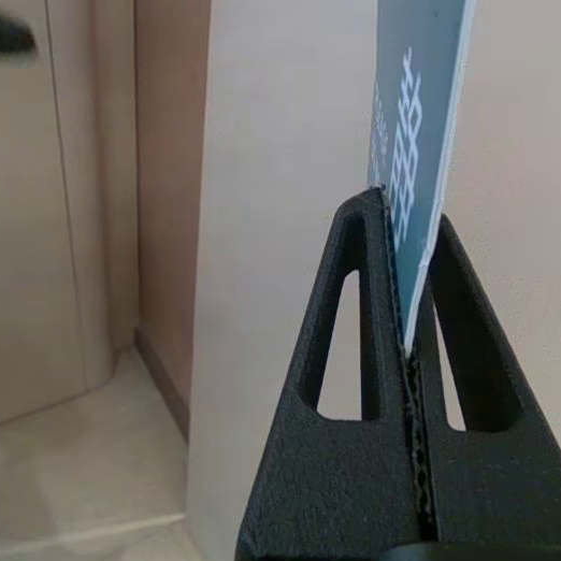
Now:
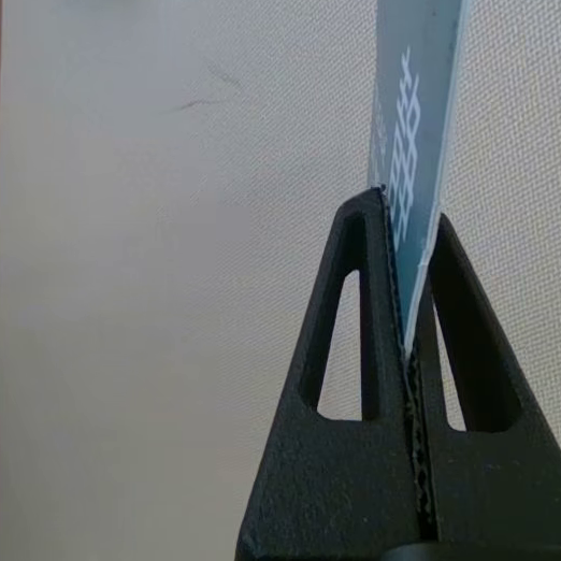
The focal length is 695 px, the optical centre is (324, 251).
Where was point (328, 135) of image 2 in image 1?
[513, 29]
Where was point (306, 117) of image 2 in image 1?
[494, 15]
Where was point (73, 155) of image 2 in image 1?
[278, 59]
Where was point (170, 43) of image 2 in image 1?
out of view
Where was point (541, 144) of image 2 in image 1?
out of view
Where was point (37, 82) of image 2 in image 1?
out of view
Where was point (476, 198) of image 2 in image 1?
out of view
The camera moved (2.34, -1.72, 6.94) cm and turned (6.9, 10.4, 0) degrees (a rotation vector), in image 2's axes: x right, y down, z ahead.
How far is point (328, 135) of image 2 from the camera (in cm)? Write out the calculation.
Match in image 1: (513, 29)
Lens distortion: small
Without the rotation = (513, 29) rotated by (-6.9, -10.4, 0) degrees = (379, 124)
Shift in x = 379 - 328 = 51 px
Pixels from centre = 379 - 324 = 55 px
Depth = (focal length * move right - pixels from centre * move ahead) / shift = (695 * 2.34 - 55 * 6.94) / 51 = (1626.3 - 381.7) / 51 = 1244.6 / 51 = 24.4 cm
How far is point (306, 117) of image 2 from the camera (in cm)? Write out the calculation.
Match in image 1: (494, 15)
Lens distortion: small
Without the rotation = (494, 15) rotated by (-6.9, -10.4, 0) degrees = (361, 110)
Shift in x = 361 - 306 = 55 px
Pixels from centre = 361 - 324 = 37 px
Depth = (focal length * move right - pixels from centre * move ahead) / shift = (695 * 2.34 - 37 * 6.94) / 55 = (1626.3 - 256.78) / 55 = 1369.52 / 55 = 24.9 cm
